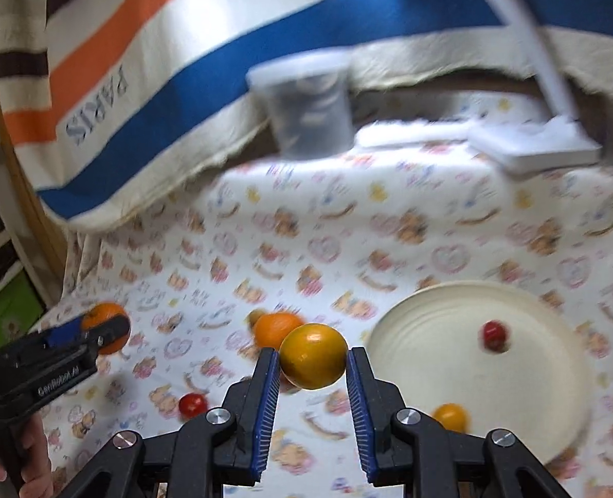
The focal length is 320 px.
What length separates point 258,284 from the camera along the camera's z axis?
379 mm

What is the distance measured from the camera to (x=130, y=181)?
0.343m

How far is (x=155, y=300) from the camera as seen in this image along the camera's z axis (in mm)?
411

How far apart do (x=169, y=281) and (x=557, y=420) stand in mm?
489

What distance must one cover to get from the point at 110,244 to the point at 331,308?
420mm

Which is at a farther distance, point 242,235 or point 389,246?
point 242,235

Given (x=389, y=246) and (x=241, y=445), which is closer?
(x=241, y=445)

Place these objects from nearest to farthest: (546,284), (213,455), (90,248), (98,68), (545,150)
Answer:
(213,455) < (545,150) < (546,284) < (98,68) < (90,248)

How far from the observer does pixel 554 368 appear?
0.606 ft

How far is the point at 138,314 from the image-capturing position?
387mm

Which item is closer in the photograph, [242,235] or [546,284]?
[546,284]

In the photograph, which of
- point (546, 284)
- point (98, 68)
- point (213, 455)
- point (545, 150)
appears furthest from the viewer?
point (98, 68)

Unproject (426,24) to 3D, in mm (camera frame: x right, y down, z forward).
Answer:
(109, -213, 225)

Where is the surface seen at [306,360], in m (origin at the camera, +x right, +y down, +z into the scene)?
(0.000, 0.042, 0.113)

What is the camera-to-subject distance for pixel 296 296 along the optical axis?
1.154 ft

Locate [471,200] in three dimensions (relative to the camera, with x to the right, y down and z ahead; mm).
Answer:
(140, -44, 242)

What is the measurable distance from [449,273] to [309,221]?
15.0 cm

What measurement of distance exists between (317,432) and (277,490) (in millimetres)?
54

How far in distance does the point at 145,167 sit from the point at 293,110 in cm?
18.5

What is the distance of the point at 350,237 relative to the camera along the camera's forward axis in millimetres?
313

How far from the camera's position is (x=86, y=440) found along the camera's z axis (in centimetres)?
21.1

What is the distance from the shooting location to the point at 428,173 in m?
0.249

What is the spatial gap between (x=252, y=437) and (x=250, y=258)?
1.058 feet
